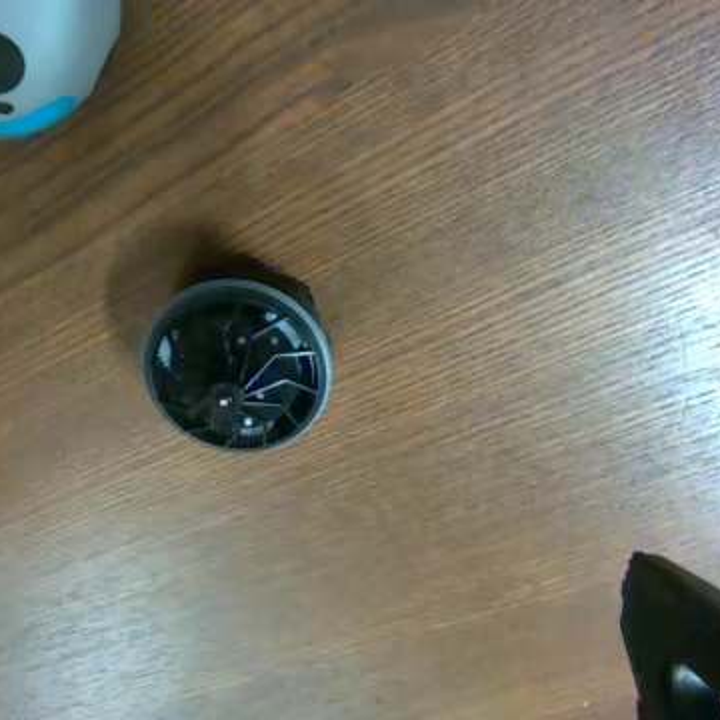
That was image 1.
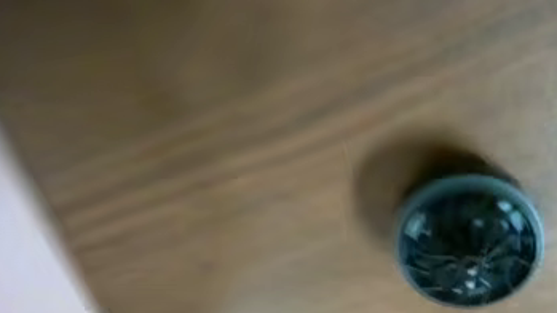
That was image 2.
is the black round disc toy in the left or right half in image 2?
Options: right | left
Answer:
right
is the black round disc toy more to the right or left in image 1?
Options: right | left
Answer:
left
